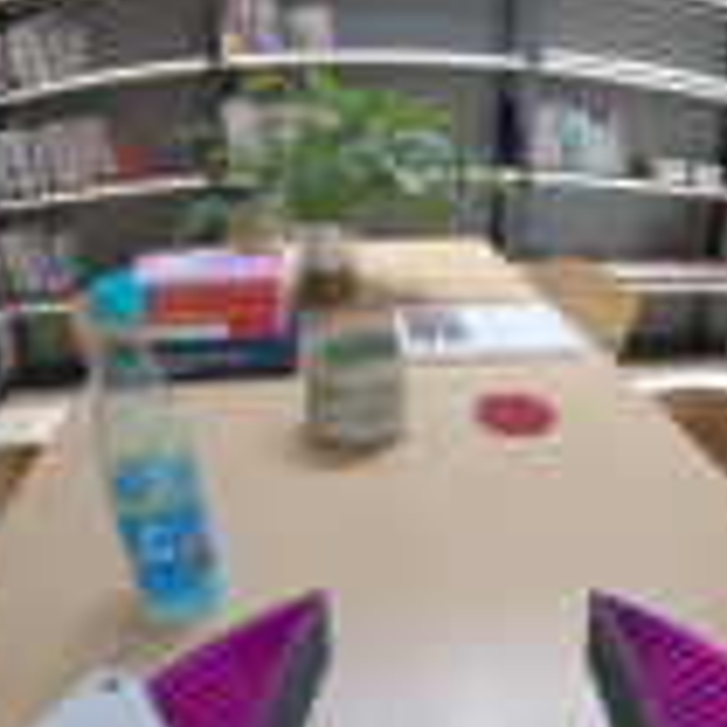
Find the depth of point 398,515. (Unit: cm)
~48.9 cm
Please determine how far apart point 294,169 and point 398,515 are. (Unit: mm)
~565 mm
